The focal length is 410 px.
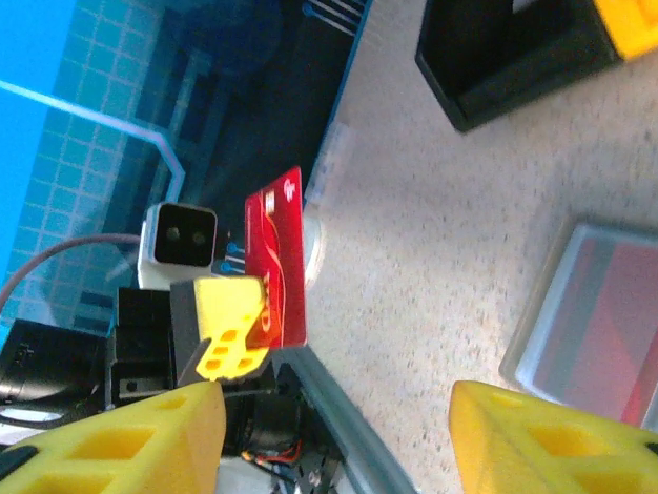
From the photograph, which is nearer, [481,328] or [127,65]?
[481,328]

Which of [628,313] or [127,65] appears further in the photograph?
[127,65]

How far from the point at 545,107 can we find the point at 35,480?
1.050 feet

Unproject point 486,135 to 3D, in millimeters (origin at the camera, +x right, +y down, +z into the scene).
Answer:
(126, -90, 328)

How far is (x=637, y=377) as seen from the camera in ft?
0.578

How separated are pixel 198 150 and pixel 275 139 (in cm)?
13.5

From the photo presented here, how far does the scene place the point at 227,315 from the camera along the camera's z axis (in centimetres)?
20.5

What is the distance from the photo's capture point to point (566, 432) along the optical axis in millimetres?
70

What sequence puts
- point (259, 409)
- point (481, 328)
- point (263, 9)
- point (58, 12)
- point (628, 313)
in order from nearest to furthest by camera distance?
point (628, 313) → point (481, 328) → point (259, 409) → point (58, 12) → point (263, 9)

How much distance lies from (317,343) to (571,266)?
0.340 m

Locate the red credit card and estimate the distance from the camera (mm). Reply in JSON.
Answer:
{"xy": [278, 256], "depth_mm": 203}

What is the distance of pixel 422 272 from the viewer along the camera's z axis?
35.6cm

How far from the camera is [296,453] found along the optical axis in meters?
0.446

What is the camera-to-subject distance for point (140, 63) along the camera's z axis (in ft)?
2.079

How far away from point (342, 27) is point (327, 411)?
63.7cm

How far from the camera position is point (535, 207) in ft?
0.869

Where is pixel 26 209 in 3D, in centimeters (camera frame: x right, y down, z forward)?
(-45.7, -5.6, 61.8)

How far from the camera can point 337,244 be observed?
0.533m
